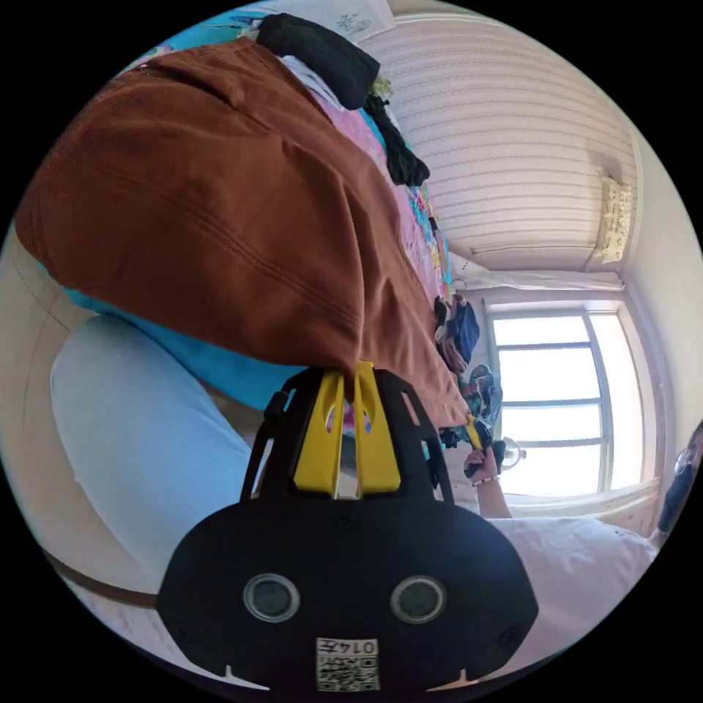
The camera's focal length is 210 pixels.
Please identify which of point 524,356 and point 429,211 is nearest the camera. Return JSON.
Answer:
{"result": "point 429,211"}
From the camera, how far is point 466,209, in meters? Return JSON.
Answer:
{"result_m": 1.38}
Depth of point 500,372 from the viewer, in meters? Return JSON.
Answer:
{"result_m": 1.73}
Hey, which is nearer the camera, point 442,288 or point 424,205? Return JSON.
Answer:
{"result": "point 424,205"}
How far into the scene is point 512,335, counting from the camera, in meters? Return JSON.
Answer:
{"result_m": 1.77}
What's the length of the vector from point 424,205 to point 442,288, in meters? Return JSON.
Answer:
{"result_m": 0.52}
